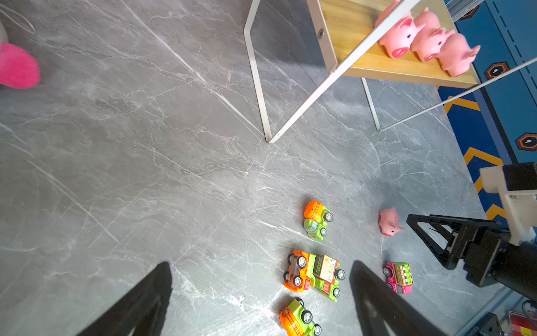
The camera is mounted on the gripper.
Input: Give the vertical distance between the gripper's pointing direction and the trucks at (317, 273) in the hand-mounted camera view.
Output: down: 15.6 centimeters
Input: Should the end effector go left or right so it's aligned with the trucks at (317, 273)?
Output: right
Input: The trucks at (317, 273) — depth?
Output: 26.2 centimeters
